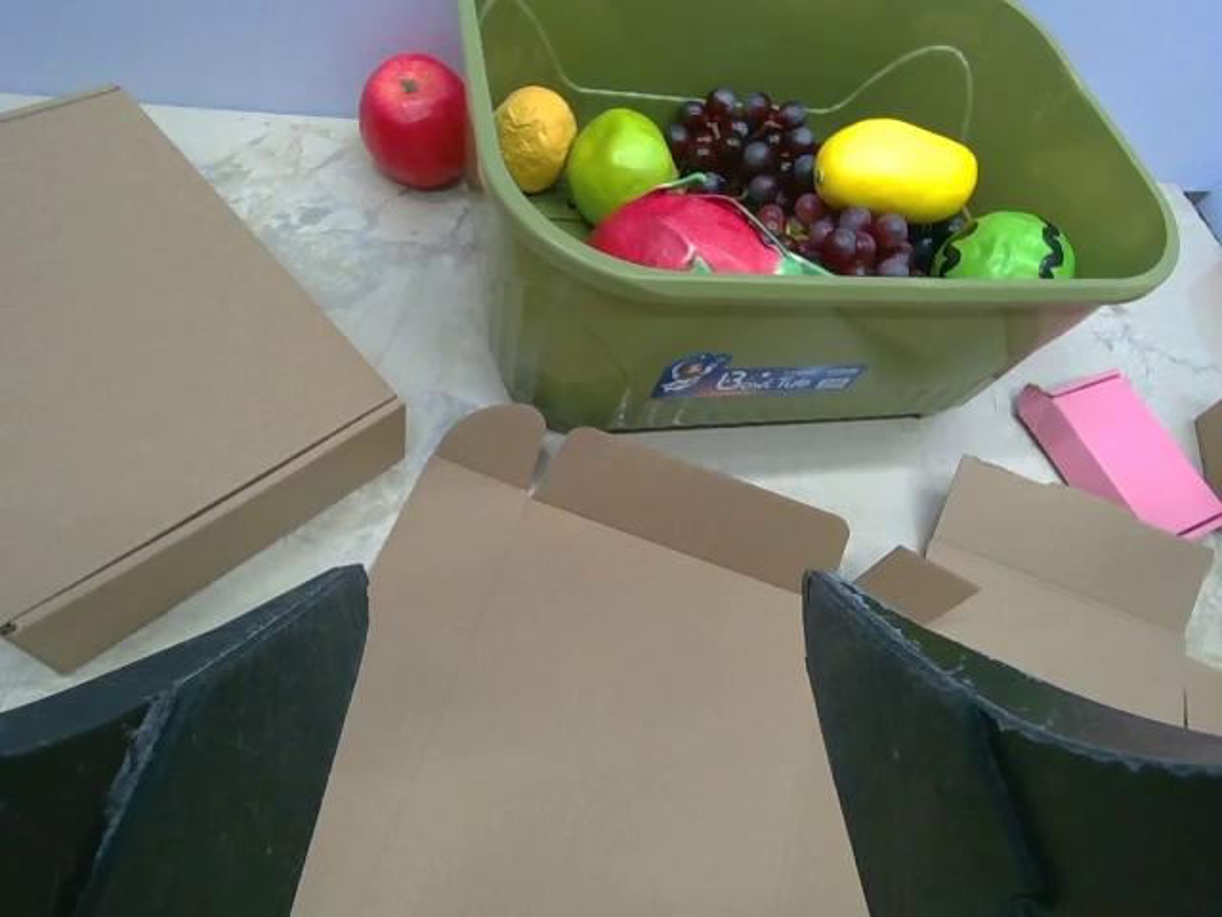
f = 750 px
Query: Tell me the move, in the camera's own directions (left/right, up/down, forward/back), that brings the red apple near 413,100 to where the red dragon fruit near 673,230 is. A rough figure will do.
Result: Right: 6 in / down: 4 in / back: 3 in.
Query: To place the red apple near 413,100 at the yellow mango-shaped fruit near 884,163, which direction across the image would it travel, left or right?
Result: Right.
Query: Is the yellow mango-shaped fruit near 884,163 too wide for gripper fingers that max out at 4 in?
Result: No.
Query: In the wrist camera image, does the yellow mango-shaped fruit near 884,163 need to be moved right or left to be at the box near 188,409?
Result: Left.
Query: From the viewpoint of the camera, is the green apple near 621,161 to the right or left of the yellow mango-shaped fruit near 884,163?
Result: Left.
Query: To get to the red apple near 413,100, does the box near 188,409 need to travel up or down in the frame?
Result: Up.
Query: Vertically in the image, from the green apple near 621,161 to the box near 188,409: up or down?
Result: Down.
